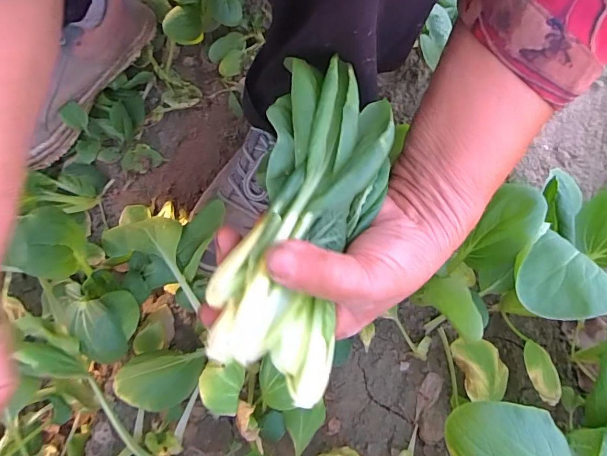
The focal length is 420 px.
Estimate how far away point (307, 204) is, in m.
0.182
